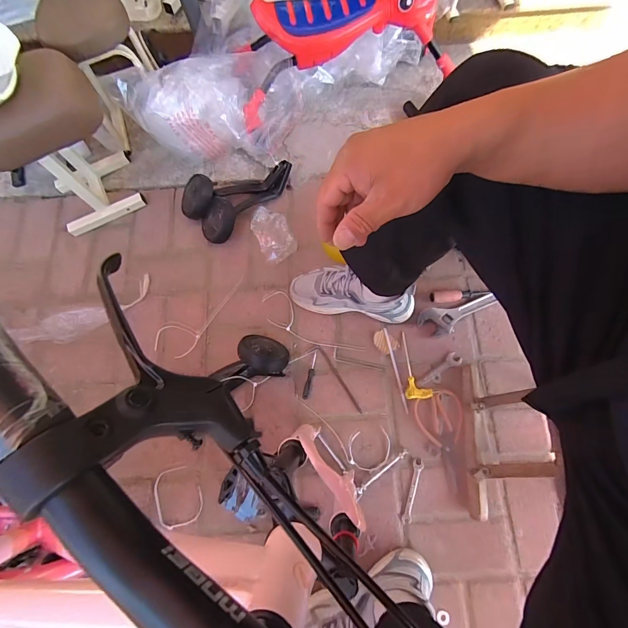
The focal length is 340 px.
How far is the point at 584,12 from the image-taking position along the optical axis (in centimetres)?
93.3

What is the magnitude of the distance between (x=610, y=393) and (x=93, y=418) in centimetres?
36.5

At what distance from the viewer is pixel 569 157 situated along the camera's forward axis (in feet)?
0.911

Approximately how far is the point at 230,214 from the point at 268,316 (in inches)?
10.11

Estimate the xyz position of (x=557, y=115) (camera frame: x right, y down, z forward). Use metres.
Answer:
(0.189, -0.154, 0.263)

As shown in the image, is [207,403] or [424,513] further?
[424,513]

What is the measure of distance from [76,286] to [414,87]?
3.446 feet

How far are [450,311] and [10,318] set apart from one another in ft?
3.146

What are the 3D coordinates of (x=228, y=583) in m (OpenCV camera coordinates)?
(-0.066, 0.209, 0.263)

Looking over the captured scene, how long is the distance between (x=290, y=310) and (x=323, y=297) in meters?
0.092

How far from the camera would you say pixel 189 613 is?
118mm

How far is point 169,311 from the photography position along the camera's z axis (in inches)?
30.88

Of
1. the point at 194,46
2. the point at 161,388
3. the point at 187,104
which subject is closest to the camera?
the point at 161,388

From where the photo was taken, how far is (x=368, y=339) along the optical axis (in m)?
0.762

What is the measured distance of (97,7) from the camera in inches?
26.89

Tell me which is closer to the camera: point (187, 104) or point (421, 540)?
point (421, 540)

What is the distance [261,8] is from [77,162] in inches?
21.16

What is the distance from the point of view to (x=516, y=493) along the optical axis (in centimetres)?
66.9

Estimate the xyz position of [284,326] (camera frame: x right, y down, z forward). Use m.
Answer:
(-0.067, 0.028, 0.775)

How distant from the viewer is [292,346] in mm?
763

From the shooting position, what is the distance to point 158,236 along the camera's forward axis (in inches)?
34.85

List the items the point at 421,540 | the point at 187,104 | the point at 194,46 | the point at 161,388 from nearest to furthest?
the point at 161,388 < the point at 421,540 < the point at 187,104 < the point at 194,46

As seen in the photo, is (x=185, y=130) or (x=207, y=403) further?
(x=185, y=130)
